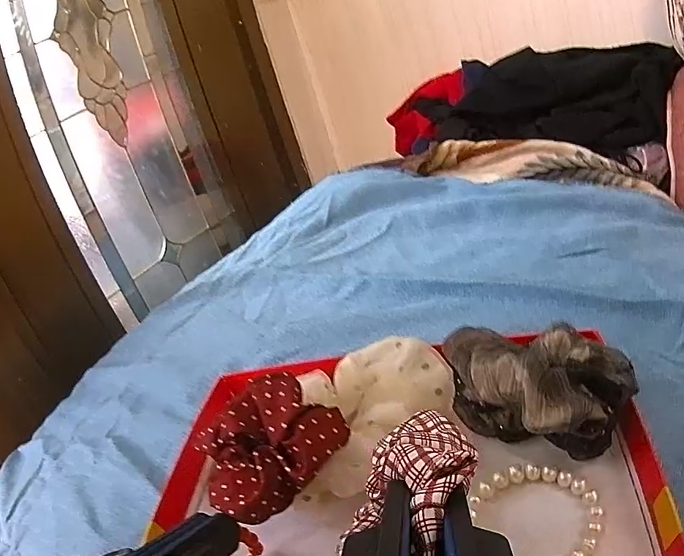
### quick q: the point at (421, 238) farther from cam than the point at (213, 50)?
no

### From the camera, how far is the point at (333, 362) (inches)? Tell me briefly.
About 11.3 in from the camera.

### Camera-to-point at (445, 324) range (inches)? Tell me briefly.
The depth is 13.4 in.

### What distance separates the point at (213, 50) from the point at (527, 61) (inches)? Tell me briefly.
Somewhere around 26.8 in.

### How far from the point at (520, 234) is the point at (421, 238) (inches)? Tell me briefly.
I'd say 4.3 in.

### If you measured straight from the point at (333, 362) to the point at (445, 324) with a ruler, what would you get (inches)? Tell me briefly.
Best guess: 4.1 in.

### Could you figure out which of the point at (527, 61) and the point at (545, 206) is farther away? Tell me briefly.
The point at (527, 61) is deeper.

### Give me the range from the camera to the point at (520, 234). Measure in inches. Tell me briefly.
16.9 in from the camera.

